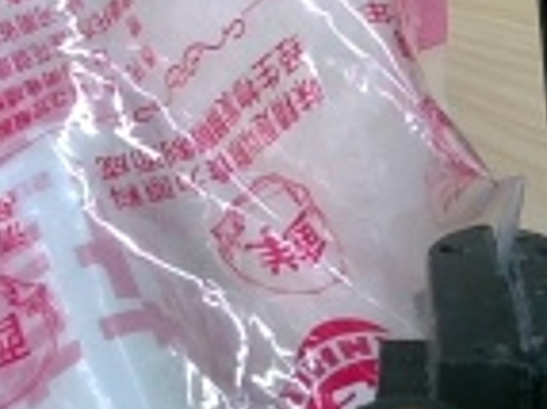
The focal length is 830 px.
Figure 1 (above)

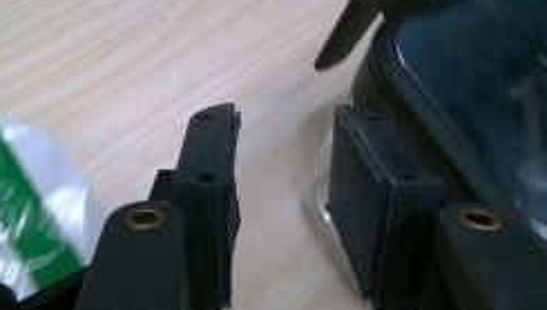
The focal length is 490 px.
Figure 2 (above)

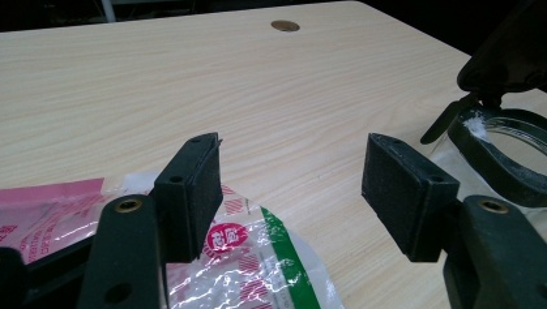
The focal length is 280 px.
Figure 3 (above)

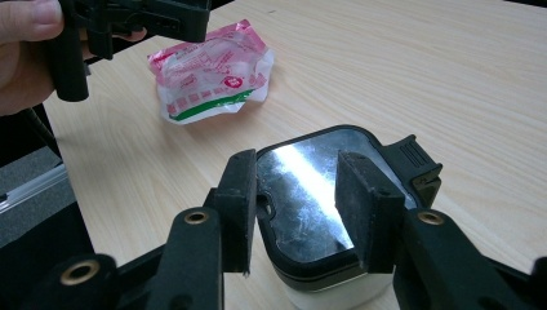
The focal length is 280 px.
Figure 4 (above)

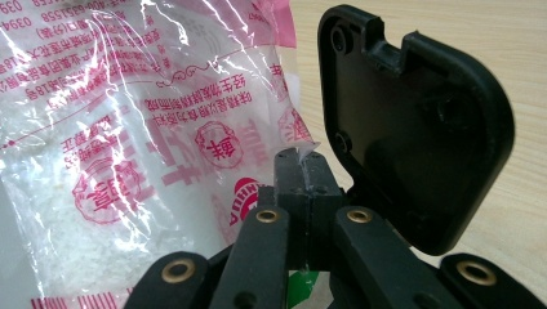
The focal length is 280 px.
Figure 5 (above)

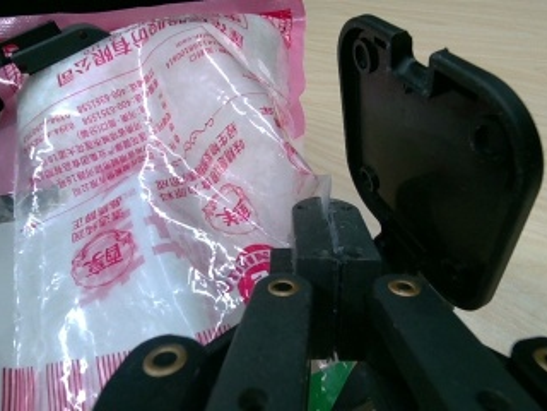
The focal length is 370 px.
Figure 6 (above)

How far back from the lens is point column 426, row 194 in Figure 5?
3.4 in

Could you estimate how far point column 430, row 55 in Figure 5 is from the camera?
2.4 in

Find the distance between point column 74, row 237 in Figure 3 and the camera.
5.8 in

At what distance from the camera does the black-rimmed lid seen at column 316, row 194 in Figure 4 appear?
5.5 in

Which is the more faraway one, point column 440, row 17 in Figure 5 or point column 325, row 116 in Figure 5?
point column 440, row 17 in Figure 5

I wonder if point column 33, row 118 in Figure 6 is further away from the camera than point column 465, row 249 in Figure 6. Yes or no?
yes

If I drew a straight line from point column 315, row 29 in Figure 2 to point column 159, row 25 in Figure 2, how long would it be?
2.9 in

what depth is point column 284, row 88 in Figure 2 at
8.5 in

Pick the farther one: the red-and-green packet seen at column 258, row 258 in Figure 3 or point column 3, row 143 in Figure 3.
point column 3, row 143 in Figure 3

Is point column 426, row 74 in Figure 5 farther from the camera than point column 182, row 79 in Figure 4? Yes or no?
no

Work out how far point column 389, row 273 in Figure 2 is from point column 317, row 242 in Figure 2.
3.9 in

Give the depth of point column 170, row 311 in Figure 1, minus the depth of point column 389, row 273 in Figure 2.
1.6 in

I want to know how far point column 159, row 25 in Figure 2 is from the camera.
8.7 in

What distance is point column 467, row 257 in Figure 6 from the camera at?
3.9 in

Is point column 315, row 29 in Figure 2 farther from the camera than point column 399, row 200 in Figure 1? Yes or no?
yes

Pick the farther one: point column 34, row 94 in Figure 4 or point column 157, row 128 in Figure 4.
point column 157, row 128 in Figure 4

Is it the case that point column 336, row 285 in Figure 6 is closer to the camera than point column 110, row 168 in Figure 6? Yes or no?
yes

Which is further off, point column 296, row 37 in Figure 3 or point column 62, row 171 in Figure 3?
point column 296, row 37 in Figure 3

